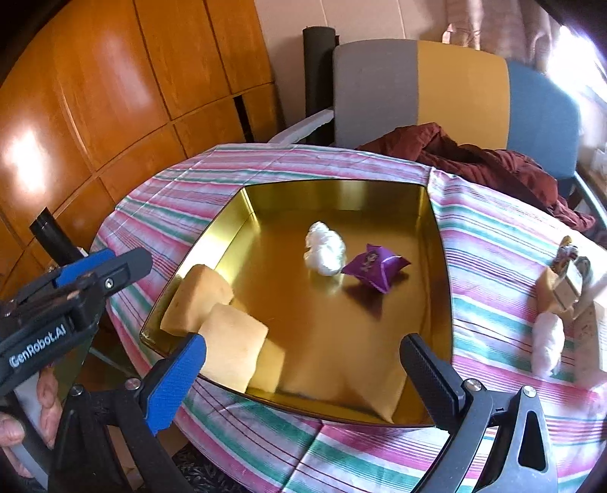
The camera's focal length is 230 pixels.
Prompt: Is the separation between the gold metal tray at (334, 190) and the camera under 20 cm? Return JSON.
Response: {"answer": false}

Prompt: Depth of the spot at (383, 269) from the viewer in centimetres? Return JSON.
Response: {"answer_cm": 21.6}

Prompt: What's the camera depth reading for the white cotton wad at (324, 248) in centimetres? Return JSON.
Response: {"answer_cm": 24.9}

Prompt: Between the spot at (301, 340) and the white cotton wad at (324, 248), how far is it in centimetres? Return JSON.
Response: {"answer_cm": 9.8}

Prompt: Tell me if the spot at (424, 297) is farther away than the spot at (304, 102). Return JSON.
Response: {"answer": false}

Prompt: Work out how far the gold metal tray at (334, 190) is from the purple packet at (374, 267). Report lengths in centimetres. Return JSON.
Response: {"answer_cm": 14.9}

